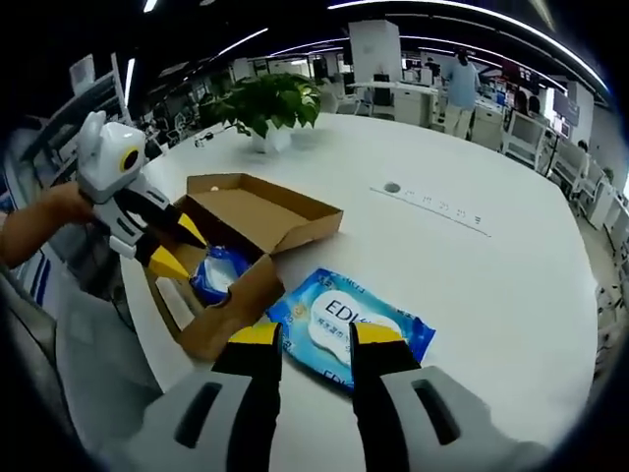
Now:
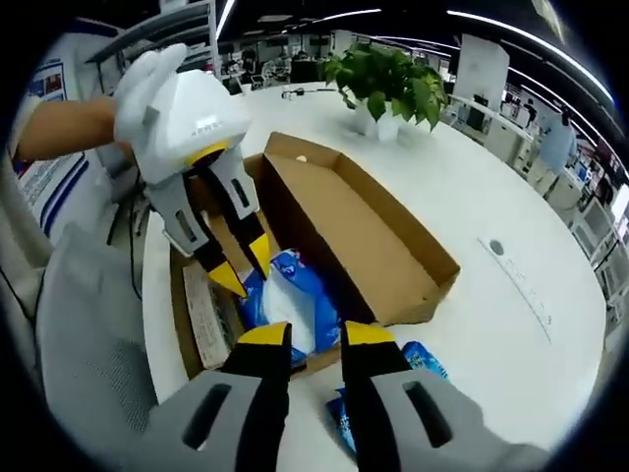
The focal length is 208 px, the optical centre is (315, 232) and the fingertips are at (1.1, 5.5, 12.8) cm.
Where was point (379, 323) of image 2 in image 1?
[268, 253]
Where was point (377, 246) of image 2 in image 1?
[274, 221]
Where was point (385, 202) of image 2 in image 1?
[281, 194]
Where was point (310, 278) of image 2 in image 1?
[231, 255]
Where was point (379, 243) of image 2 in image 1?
[276, 220]
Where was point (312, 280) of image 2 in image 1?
[233, 255]
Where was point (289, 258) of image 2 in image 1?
[218, 250]
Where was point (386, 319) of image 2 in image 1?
[272, 249]
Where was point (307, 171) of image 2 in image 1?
[220, 195]
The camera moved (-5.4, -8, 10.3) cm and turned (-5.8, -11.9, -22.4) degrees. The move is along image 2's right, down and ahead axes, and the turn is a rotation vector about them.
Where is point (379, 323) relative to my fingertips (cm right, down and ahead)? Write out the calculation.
Match in image 1: (268, 253)
Lens distortion: too large to triangulate
Depth by eye: about 13.9 cm
Right of the camera: about 4.8 cm
Down from the camera: about 6.8 cm
Offset = (right, down, depth) - fingertips = (4.8, 6.8, 13.9) - (1.1, 5.5, 12.8) = (3.7, 1.3, 1.1) cm
Would the fingertips close on that exact spot? maybe
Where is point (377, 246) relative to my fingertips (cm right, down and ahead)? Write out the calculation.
Match in image 1: (274, 221)
Lens distortion: small
Corrected for the turn = (274, 221) rotated by (5.8, 11.9, 22.4) degrees = (328, 194)
Parallax in y = 194 - 246 = -52 px
Pixels from centre = 194 - 232 = -38 px
Depth = (focal length * move down - pixels from centre * move ahead) / parallax = (208 * (-8) - (-38) * 10.3) / (-52) = (-1664 - (-391.4)) / (-52) = -1272.6 / (-52) = 24.5 cm
Right of the camera: about 7.6 cm
Down from the camera: about 1.7 cm
Offset = (right, down, depth) - fingertips = (7.6, 1.7, 24.5) - (1.1, 5.5, 12.8) = (6.5, -3.8, 11.7) cm
Would the fingertips close on that exact spot? no
